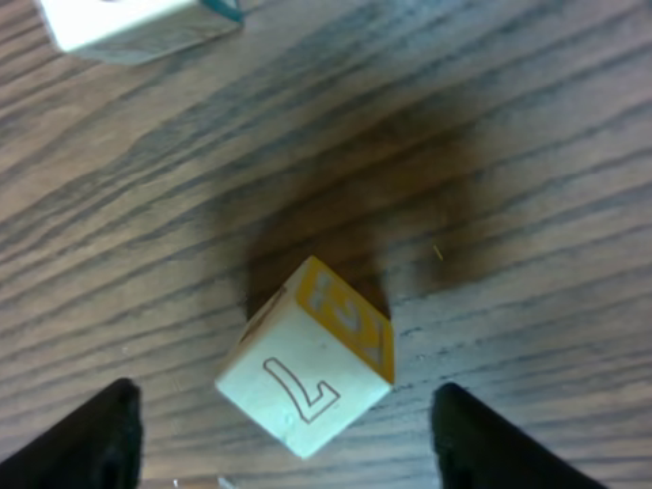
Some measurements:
Input: Relative move from jaws to the pale block at <306, 375>? No need to be exact.
Output: Right: 2 millimetres; up: 5 millimetres; forward: 4 millimetres.
